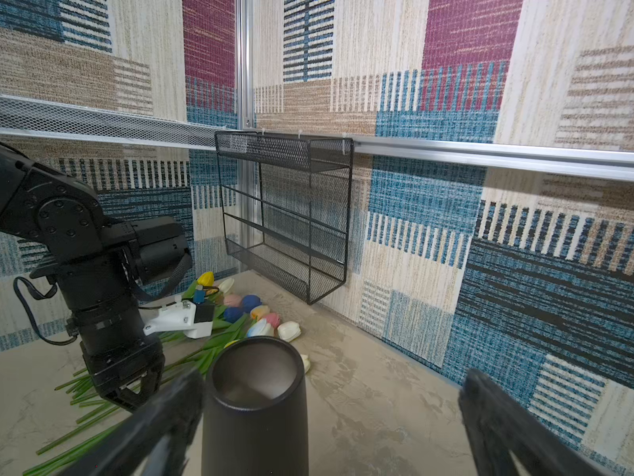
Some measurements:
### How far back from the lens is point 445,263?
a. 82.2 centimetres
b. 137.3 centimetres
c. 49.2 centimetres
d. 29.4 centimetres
c

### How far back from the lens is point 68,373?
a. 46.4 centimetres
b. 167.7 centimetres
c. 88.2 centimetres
a

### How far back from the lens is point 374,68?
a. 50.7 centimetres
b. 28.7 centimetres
a

